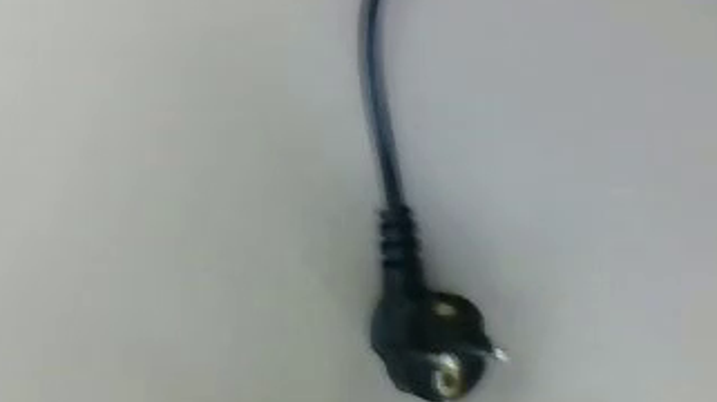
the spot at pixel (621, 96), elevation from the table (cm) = 0.0
